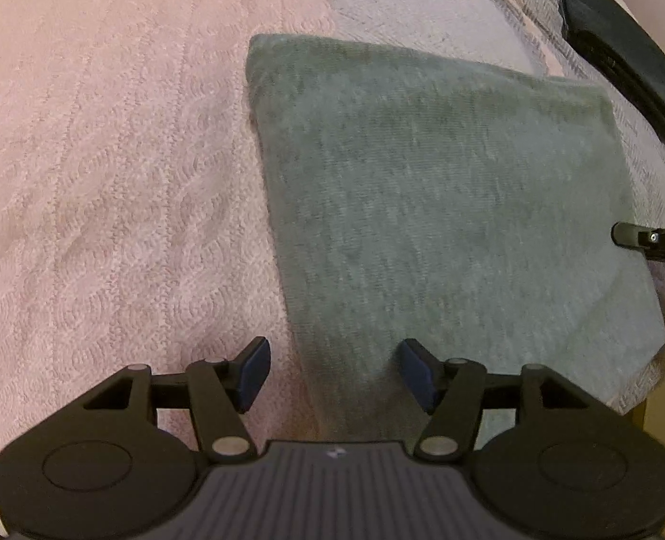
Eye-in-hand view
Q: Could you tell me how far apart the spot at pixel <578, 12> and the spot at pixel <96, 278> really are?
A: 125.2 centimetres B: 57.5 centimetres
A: B
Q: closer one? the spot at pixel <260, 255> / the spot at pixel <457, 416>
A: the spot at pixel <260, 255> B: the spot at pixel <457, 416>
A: B
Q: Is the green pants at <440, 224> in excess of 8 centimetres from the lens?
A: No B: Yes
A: B
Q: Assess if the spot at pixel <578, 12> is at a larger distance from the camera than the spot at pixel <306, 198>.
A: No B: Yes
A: B
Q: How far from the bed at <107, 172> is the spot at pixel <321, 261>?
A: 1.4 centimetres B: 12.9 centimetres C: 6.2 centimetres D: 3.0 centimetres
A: B
